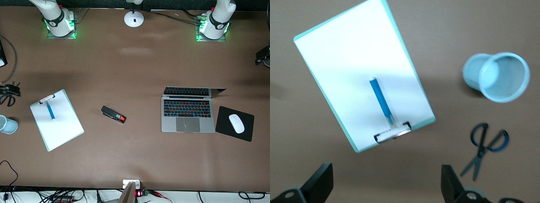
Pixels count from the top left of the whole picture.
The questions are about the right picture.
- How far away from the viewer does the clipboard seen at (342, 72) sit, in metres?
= 0.421
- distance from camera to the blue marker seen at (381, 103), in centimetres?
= 42.9
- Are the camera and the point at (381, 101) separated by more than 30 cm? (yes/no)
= yes
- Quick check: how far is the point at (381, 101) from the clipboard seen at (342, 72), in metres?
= 0.111
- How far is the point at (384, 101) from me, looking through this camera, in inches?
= 16.9
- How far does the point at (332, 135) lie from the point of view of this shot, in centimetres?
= 46.0
